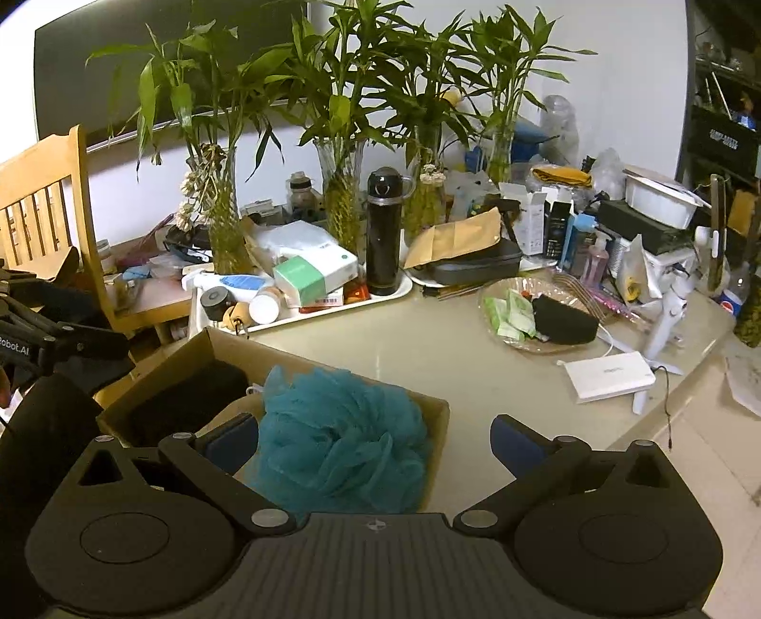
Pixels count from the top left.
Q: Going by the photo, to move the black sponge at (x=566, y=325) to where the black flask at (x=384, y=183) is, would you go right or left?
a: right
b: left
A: b
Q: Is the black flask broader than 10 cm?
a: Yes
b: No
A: b
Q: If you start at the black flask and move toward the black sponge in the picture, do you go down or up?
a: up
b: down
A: b
